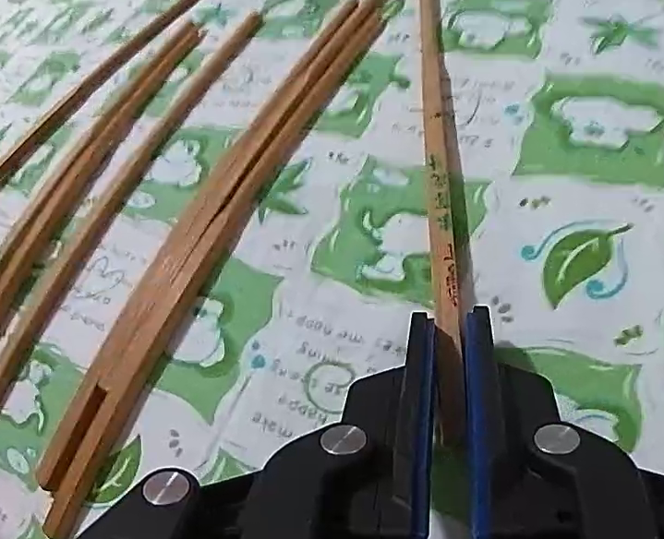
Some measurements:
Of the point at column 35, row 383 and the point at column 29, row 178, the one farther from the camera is the point at column 29, row 178.
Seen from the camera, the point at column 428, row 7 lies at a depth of 7.9 inches.
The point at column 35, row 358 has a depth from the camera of 6.7 inches.
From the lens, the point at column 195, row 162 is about 7.7 inches away.
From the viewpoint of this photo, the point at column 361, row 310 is 5.7 inches away.
